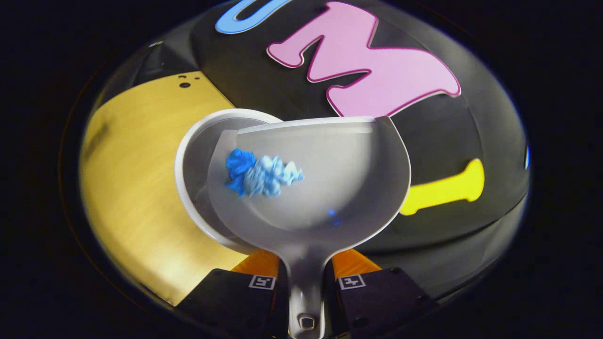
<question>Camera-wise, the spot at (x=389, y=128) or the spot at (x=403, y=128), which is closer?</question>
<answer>The spot at (x=389, y=128).</answer>
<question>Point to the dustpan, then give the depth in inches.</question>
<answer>(x=339, y=189), 6.2in</answer>
